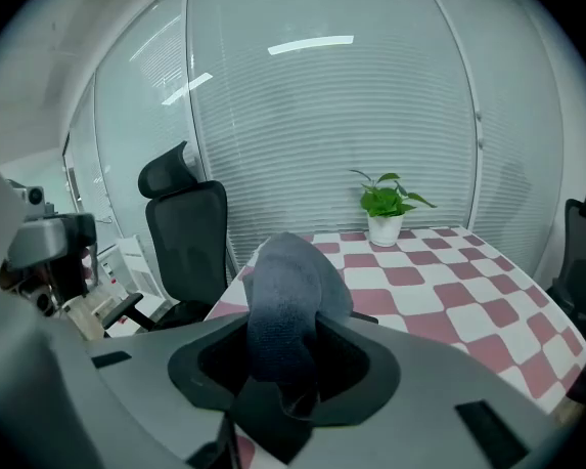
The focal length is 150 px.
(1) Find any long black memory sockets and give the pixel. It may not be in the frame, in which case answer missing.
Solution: missing
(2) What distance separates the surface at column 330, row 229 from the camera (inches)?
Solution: About 23.7 inches
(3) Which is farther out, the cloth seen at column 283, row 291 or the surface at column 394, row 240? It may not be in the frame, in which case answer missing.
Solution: The surface at column 394, row 240
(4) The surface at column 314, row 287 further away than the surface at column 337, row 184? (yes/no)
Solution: No
